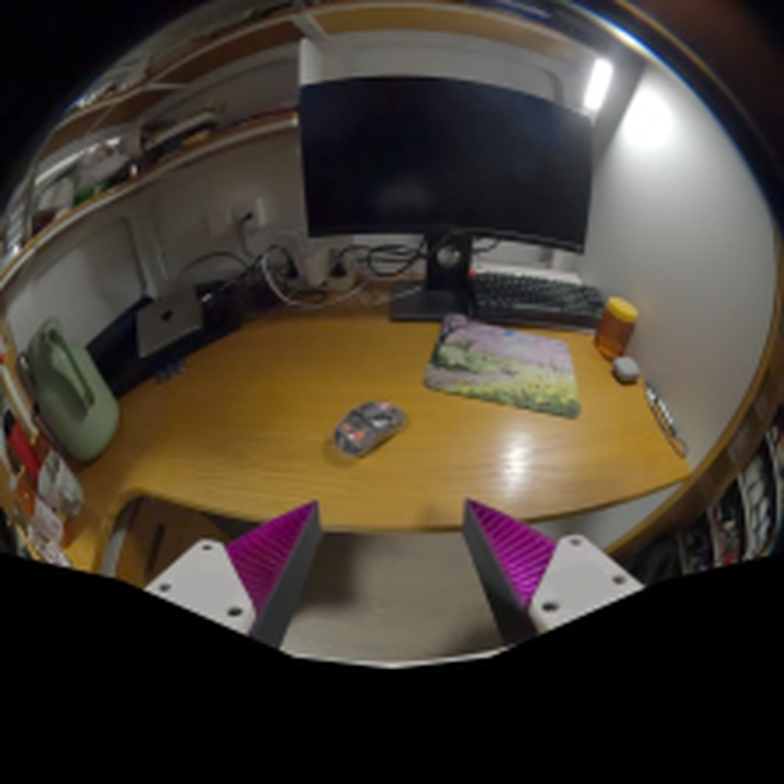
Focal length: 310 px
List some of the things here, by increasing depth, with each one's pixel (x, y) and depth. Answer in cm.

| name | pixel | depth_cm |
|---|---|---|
| computer mouse | [369, 425] | 38.9 |
| small white round object | [624, 369] | 46.8 |
| orange pill bottle | [614, 330] | 49.7 |
| colorful mouse pad | [498, 365] | 51.3 |
| silver laptop | [176, 316] | 57.9 |
| black keyboard | [495, 295] | 59.0 |

